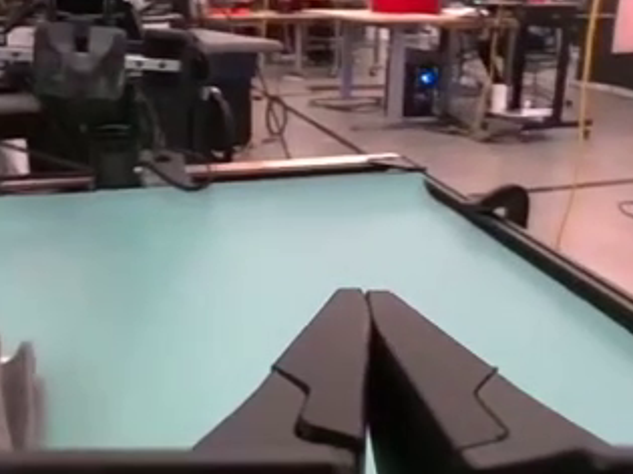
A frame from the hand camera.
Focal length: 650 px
From the camera's point of view, which is nearer: the spot at (x=135, y=145) or the spot at (x=338, y=308)?
The spot at (x=338, y=308).
How distant is the spot at (x=121, y=388) from the spot at (x=338, y=308)?
32 centimeters.
Which lies at the greater depth: the spot at (x=360, y=336) or the spot at (x=147, y=179)?
The spot at (x=147, y=179).
Does the spot at (x=121, y=388) or the spot at (x=533, y=274) sit farther from the camera?
The spot at (x=533, y=274).
